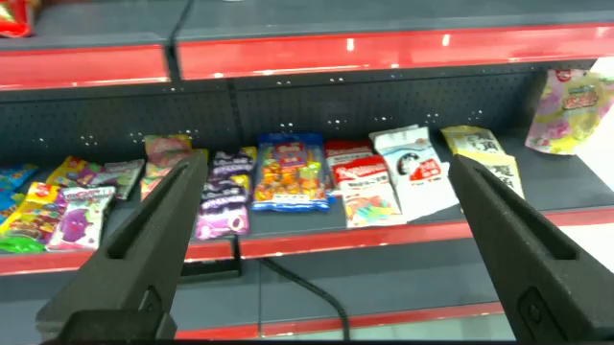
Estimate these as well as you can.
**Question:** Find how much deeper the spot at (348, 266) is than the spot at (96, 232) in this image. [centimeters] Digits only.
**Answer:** 38.5

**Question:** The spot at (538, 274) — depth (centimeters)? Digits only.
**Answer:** 7.9

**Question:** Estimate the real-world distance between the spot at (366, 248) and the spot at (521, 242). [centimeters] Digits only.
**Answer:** 101.1

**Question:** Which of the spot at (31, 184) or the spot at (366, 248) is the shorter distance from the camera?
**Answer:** spot at (31, 184)

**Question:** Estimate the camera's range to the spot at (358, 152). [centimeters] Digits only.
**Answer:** 77.2

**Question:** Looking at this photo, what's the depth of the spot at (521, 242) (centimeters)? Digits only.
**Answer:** 8.6

